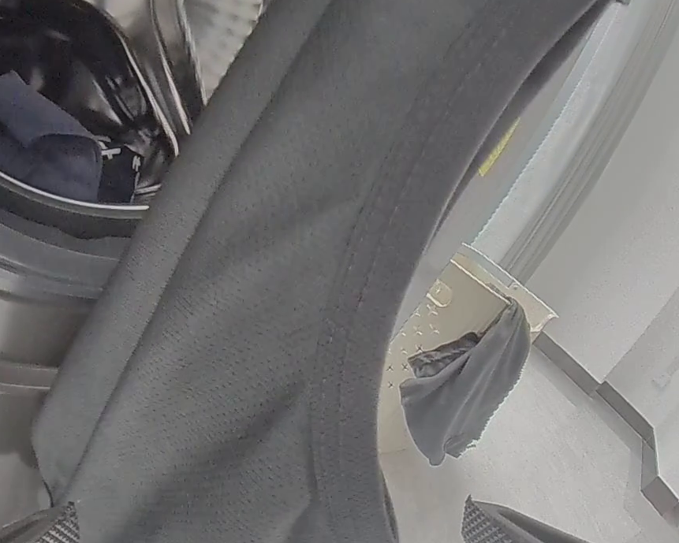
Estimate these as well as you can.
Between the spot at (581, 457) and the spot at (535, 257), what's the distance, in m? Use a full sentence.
distance from the spot at (581, 457) to the spot at (535, 257) is roughly 1.26 metres

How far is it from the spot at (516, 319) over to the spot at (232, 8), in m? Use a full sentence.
The vector from the spot at (516, 319) to the spot at (232, 8) has a length of 0.55 metres.

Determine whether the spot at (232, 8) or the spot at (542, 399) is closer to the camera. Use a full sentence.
Out of the spot at (232, 8) and the spot at (542, 399), closest to the camera is the spot at (232, 8).

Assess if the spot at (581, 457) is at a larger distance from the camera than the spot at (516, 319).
yes

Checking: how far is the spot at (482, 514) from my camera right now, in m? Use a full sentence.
Relative to the camera, the spot at (482, 514) sits at a depth of 0.09 metres.

